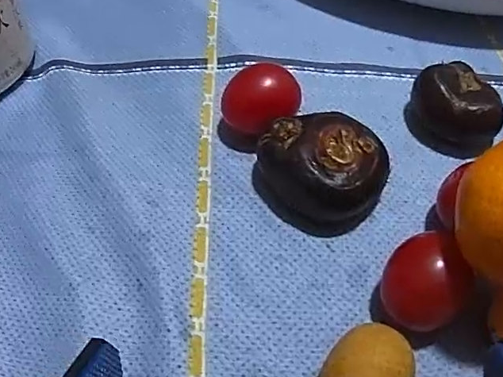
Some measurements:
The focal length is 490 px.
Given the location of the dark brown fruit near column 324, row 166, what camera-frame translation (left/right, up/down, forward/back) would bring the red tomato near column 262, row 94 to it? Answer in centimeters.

right 2.2 cm, down 2.9 cm and back 1.6 cm

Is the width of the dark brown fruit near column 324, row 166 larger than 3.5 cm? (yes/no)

yes

